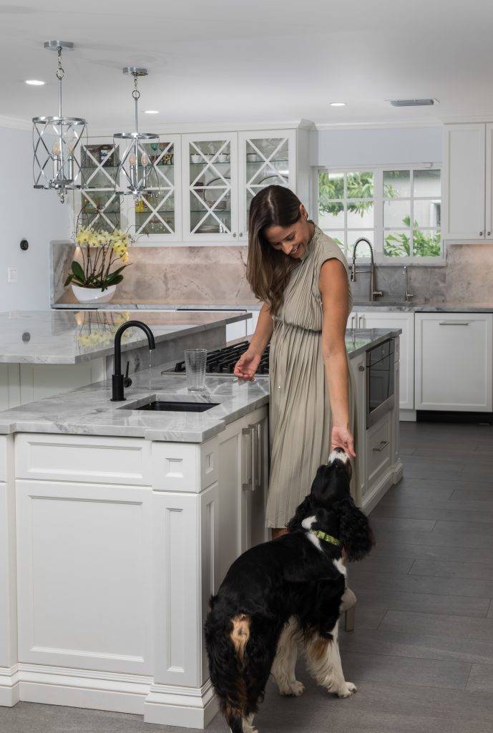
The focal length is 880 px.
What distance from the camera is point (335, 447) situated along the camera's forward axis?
2.58 meters

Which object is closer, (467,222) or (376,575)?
(376,575)

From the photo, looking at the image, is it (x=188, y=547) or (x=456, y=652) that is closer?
(x=188, y=547)

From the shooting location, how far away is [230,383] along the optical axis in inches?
130

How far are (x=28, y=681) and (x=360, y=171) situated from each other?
19.0ft

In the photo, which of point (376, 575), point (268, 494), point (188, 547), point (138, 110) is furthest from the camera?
point (138, 110)

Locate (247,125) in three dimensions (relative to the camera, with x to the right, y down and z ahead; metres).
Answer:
(0.01, -1.96, 7.12)

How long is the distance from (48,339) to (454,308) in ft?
13.0

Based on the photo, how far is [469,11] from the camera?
3850 mm

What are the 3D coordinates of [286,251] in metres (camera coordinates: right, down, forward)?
(0.12, -0.35, 2.70)

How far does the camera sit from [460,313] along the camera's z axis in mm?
6820

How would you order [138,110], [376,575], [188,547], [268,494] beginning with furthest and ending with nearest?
[138,110], [376,575], [268,494], [188,547]

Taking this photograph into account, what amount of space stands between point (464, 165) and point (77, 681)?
5.48 metres

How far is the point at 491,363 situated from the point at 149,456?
4.87 m

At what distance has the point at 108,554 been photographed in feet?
8.33

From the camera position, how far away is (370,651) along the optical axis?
2.95 meters

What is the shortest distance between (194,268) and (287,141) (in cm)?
143

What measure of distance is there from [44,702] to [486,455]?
394cm

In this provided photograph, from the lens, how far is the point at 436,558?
3.89 metres

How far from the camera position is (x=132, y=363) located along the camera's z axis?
3.74 m

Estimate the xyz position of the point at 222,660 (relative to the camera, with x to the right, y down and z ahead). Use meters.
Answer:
(-0.06, 0.74, 2.21)

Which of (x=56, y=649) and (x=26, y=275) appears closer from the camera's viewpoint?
(x=56, y=649)
